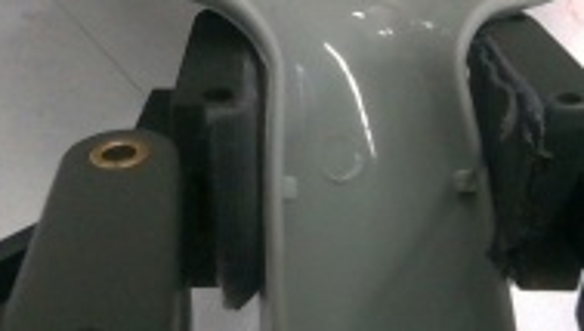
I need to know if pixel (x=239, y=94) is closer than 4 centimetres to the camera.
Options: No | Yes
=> No
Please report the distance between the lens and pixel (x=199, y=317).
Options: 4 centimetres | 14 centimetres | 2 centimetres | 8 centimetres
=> 14 centimetres
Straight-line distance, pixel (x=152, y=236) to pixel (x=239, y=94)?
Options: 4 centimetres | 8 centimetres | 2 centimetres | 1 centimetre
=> 2 centimetres
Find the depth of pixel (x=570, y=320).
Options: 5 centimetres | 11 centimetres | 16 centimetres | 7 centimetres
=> 16 centimetres
